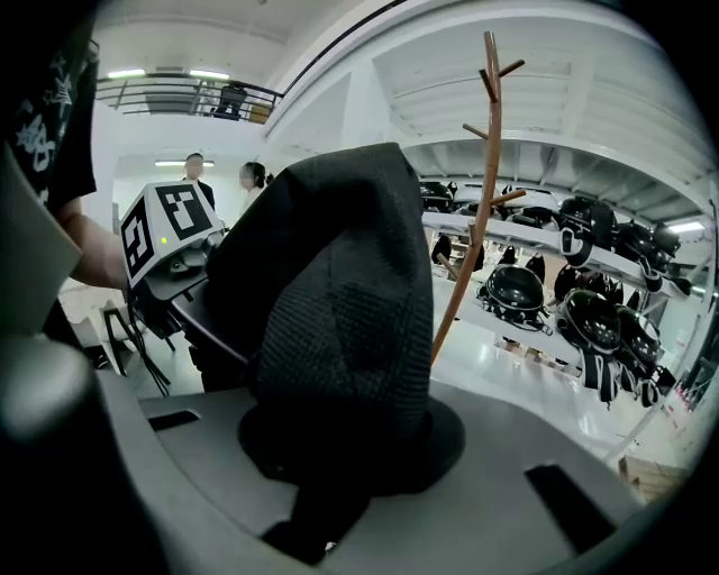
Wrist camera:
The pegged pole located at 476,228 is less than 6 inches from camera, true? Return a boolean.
False
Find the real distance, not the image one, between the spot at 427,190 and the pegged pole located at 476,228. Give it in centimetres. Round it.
63 centimetres.
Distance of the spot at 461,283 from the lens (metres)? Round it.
0.44 metres.
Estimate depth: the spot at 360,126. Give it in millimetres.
869 millimetres.
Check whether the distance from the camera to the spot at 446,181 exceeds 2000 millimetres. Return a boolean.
False
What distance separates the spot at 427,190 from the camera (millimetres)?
857 millimetres.
